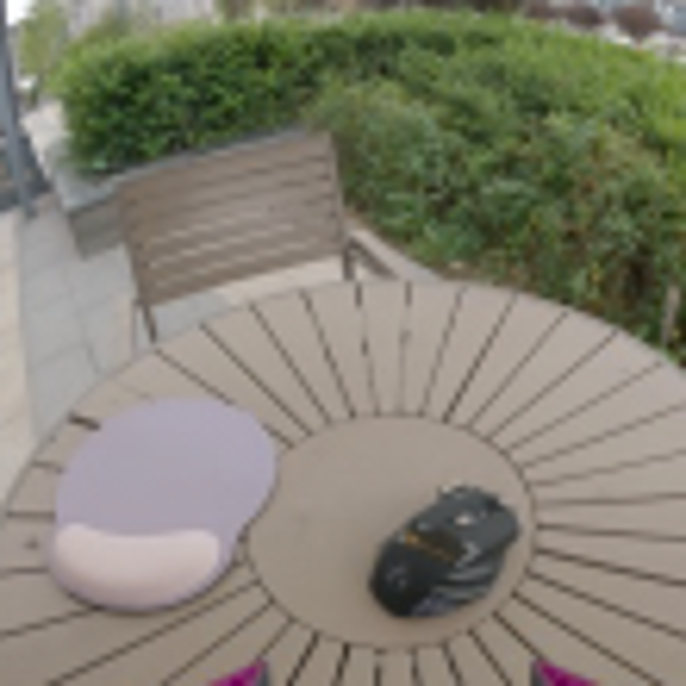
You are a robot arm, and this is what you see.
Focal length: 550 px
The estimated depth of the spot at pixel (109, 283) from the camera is 259.8 centimeters.
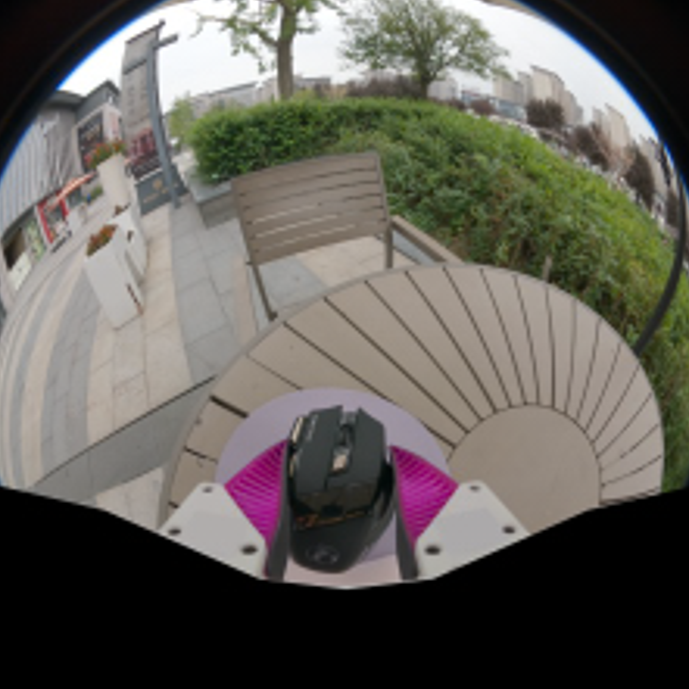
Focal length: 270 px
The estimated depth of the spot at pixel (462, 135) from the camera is 182.5 centimeters.
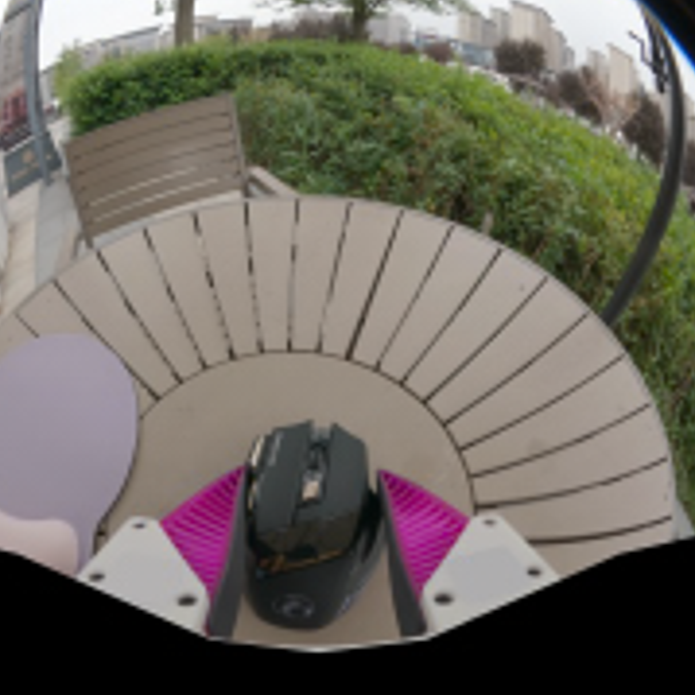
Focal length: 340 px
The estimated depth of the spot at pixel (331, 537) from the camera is 11.0 centimeters.
